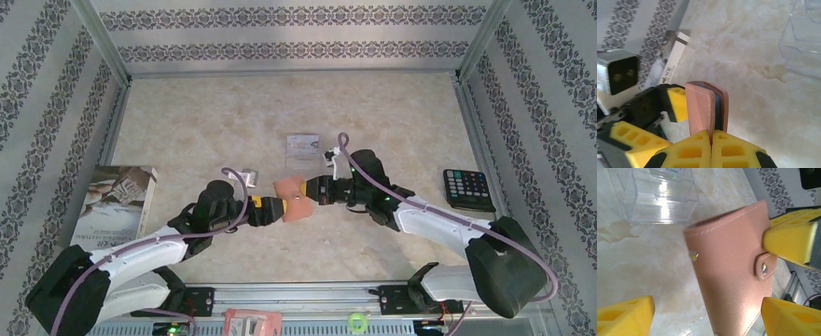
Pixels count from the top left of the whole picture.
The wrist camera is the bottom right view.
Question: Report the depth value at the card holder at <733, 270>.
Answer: 9.6 cm

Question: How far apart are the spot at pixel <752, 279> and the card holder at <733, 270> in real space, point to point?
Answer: 2.6 cm

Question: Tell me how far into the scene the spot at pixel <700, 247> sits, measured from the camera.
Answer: 8.0 cm

